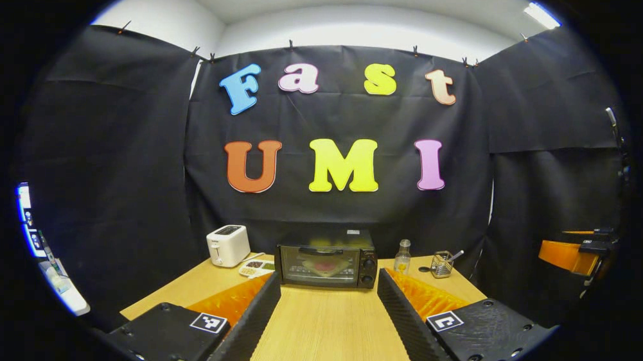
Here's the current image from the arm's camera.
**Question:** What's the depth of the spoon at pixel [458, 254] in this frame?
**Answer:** 58.0 cm

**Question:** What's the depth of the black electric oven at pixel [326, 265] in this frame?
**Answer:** 61.3 cm

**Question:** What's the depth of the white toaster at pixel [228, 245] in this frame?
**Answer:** 70.8 cm

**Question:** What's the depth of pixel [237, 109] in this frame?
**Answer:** 98.7 cm

